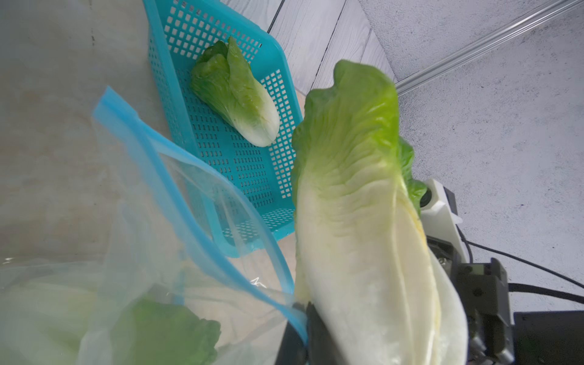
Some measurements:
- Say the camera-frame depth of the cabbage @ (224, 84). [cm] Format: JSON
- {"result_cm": 30.0}
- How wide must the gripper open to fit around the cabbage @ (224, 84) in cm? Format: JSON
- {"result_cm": 8.5}
